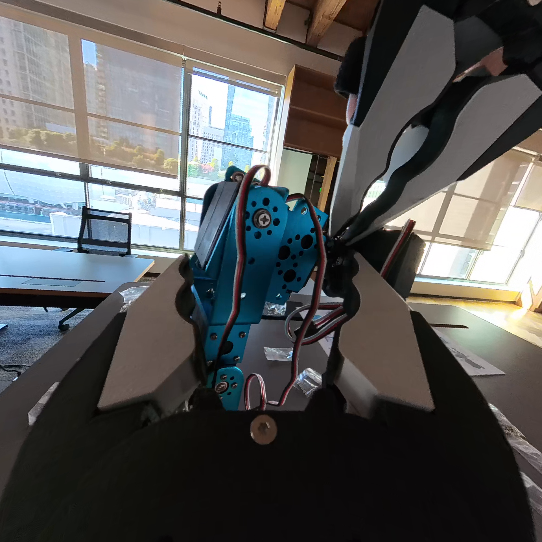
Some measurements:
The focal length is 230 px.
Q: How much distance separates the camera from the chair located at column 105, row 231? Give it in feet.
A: I'd estimate 7.4 ft.
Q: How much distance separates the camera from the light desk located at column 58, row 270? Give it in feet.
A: I'd estimate 5.0 ft.
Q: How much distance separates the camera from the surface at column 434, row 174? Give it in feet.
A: I'd estimate 0.4 ft.
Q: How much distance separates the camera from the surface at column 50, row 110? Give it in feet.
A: I'd estimate 8.9 ft.
